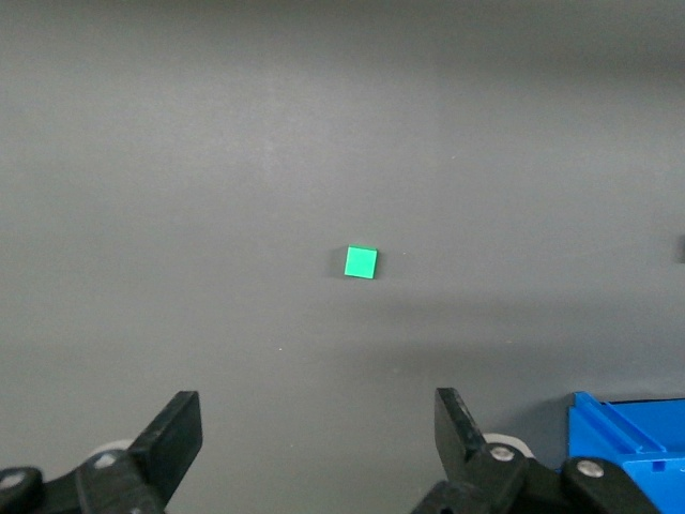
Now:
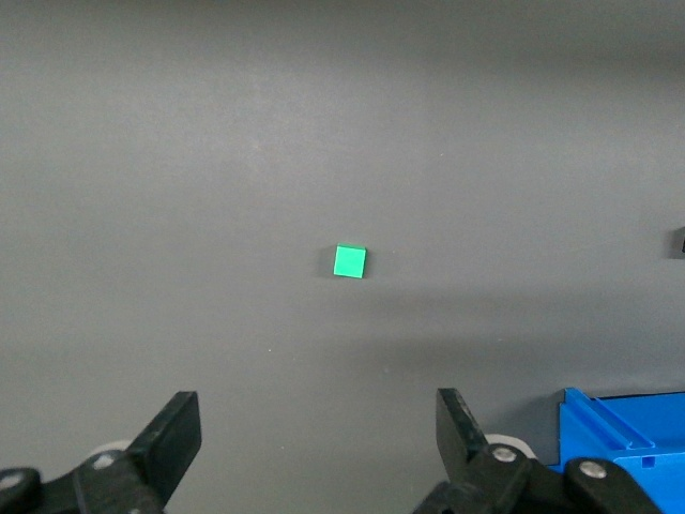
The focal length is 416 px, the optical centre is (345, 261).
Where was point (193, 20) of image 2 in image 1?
[210, 25]
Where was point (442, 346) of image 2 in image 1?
[451, 348]
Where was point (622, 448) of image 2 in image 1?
[632, 452]
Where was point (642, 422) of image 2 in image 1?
[653, 427]
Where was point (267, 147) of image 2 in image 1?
[280, 149]
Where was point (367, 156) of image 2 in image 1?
[379, 159]
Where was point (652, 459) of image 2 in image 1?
[662, 464]
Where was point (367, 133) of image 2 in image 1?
[379, 136]
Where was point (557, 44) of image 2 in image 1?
[568, 49]
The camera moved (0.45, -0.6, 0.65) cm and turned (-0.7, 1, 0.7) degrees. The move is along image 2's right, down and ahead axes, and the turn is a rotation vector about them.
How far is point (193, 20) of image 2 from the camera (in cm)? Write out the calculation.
In image 1: (210, 25)
Lens distortion: small
With the camera's turn undone = (210, 25) rotated by (0.7, -1, -0.7) degrees = (198, 19)
Shift in x = 198 - 193 = 5 px, too small to triangulate
Depth ~ 49.9 cm
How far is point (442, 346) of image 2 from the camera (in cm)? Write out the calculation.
In image 1: (451, 348)
Lens distortion: small
With the camera's turn undone = (451, 348) rotated by (0.7, -1, -0.7) degrees = (444, 341)
Shift in y = 341 - 346 = -5 px, too small to triangulate
Depth ~ 55.8 cm
